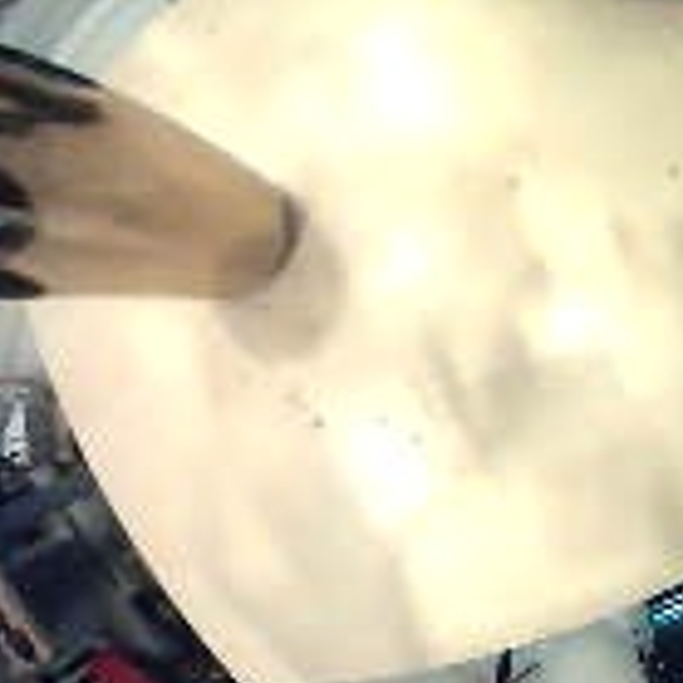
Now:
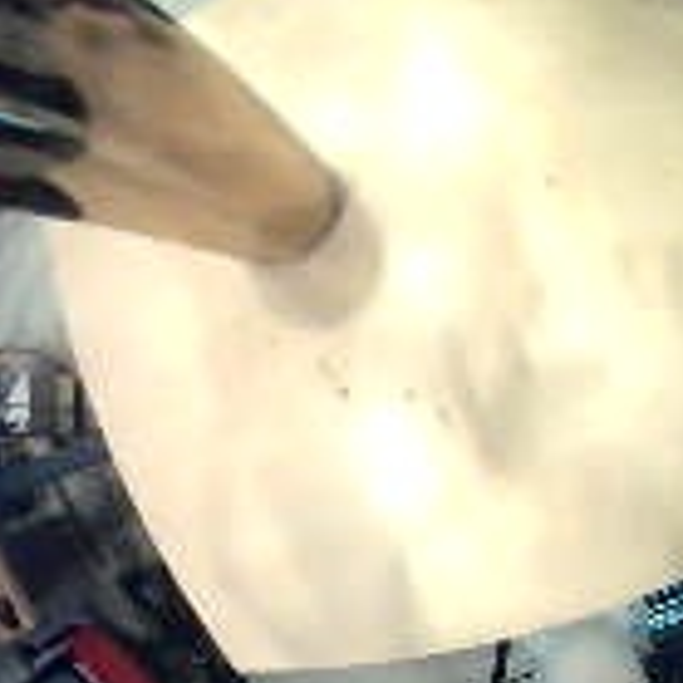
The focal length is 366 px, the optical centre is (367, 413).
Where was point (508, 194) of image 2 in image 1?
[473, 201]
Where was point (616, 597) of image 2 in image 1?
[614, 603]
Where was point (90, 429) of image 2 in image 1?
[83, 463]
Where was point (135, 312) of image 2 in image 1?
[109, 350]
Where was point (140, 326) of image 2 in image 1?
[115, 364]
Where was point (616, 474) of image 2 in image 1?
[606, 483]
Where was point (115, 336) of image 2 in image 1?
[93, 375]
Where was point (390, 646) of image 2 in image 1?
[391, 659]
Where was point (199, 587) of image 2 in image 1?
[197, 615]
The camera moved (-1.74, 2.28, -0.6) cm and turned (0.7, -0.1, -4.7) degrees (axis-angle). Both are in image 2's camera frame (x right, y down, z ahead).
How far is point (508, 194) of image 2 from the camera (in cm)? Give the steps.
Same point in image 1: (473, 201)
Lens distortion: too large to triangulate
Estimated depth ≈ 23.1 cm
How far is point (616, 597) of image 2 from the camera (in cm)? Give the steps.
Same point in image 1: (614, 603)
Lens distortion: too large to triangulate
Estimated depth ≈ 26.5 cm
